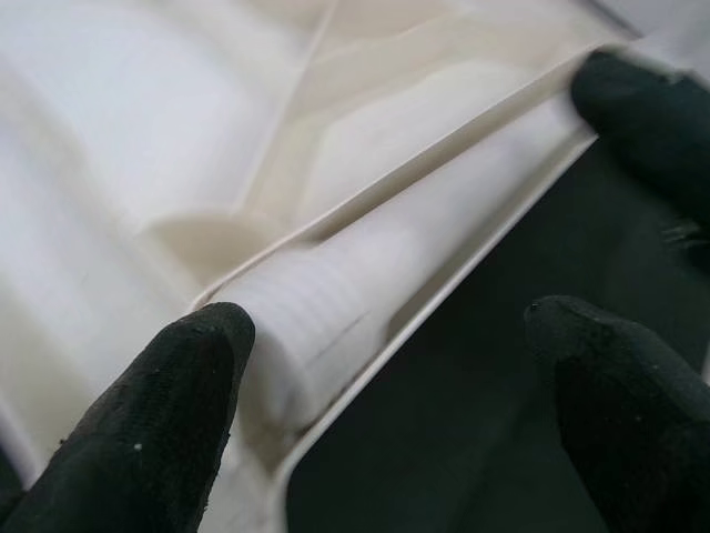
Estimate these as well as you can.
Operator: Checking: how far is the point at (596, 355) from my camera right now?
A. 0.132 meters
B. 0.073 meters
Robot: B.
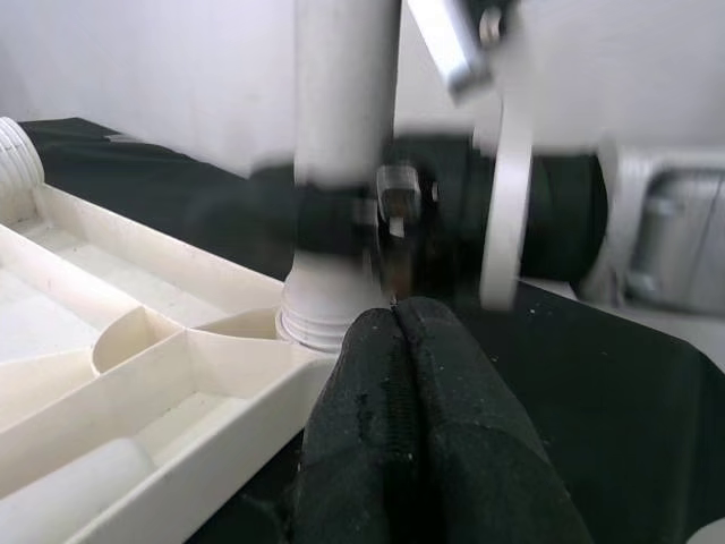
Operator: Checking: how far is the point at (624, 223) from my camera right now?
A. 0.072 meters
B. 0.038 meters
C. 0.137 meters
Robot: C.
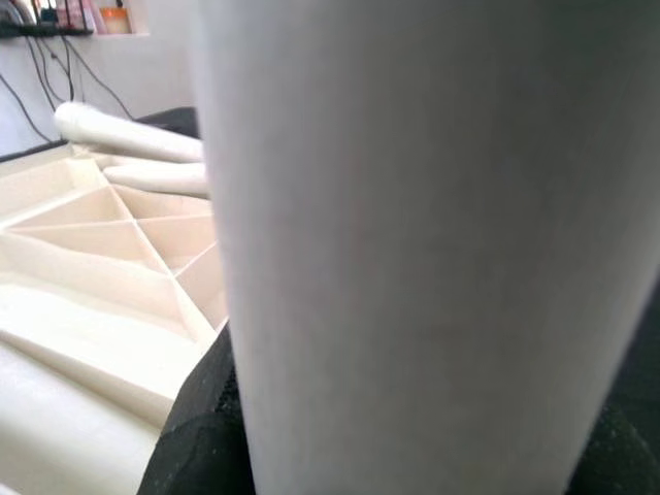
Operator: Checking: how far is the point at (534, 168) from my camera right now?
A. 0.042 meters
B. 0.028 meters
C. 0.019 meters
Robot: A.
